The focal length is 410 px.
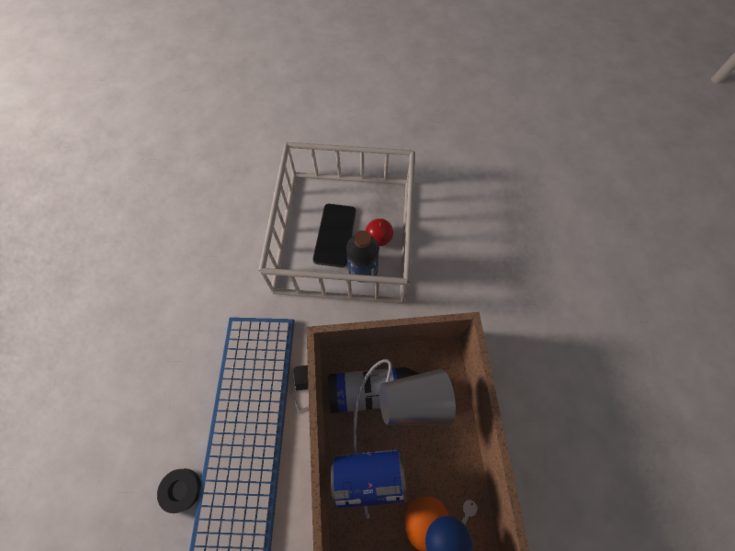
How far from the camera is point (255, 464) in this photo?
2.326ft

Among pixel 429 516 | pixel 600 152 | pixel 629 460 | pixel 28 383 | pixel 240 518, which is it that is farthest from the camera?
pixel 600 152

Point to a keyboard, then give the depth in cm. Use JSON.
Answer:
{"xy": [245, 438], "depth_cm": 72.5}

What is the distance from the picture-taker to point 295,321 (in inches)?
32.62

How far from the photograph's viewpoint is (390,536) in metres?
0.678

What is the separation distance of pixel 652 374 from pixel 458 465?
1.374ft

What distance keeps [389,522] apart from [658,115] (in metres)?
1.145

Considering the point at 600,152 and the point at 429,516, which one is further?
the point at 600,152

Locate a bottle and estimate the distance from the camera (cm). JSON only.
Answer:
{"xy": [363, 254], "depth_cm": 76.5}

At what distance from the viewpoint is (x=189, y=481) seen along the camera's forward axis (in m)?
0.696

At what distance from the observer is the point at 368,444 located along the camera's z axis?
0.735 m

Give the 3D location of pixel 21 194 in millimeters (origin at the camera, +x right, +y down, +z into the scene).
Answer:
(-804, -189, 951)

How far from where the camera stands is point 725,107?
1058 mm

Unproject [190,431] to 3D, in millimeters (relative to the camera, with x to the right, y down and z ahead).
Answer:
(-322, 284, 746)

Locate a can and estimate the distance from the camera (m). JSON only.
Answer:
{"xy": [368, 478], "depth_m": 0.602}

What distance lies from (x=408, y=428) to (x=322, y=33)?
3.538 feet

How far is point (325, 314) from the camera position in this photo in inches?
32.86

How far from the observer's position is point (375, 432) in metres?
0.742

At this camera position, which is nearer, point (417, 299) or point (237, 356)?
point (237, 356)

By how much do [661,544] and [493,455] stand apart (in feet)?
1.059
